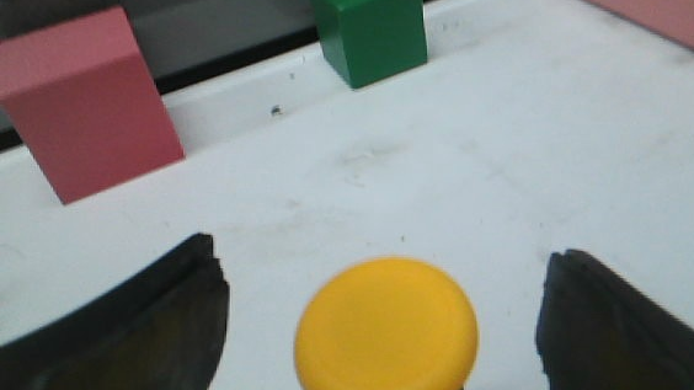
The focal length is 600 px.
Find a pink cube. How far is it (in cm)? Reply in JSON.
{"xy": [80, 99], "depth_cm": 26.8}
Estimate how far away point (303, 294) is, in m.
0.226
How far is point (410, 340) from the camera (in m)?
0.117
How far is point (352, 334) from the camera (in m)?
0.120
